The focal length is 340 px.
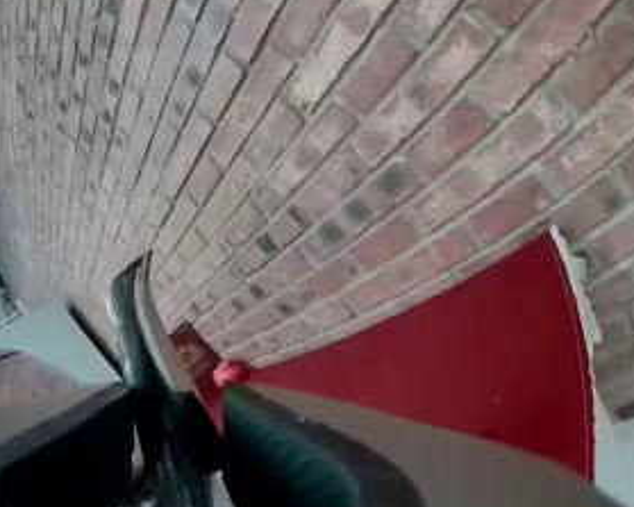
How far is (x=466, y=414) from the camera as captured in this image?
1.109 ft

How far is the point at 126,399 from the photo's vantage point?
0.293 ft

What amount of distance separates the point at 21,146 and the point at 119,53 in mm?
771

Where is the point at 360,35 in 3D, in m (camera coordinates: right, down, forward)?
(0.068, -0.258, 0.391)

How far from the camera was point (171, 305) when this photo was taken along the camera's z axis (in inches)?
36.90

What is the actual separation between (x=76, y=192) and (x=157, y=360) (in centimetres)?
104.1

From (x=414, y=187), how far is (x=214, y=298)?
21.41 inches

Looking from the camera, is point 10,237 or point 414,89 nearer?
point 414,89

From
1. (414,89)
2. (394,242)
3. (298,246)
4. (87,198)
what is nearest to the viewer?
(414,89)

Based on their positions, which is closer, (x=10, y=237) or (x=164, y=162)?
(x=164, y=162)

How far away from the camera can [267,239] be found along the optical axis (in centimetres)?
64.1

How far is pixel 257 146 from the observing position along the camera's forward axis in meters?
0.536

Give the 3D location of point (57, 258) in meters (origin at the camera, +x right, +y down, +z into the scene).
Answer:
(-1.140, 0.043, 1.243)

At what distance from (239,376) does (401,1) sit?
836 mm

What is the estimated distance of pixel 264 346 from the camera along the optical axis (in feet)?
2.715

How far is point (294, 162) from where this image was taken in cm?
52.8

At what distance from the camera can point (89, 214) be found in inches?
35.15

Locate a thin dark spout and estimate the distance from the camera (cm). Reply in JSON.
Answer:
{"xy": [144, 348], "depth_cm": 10.0}
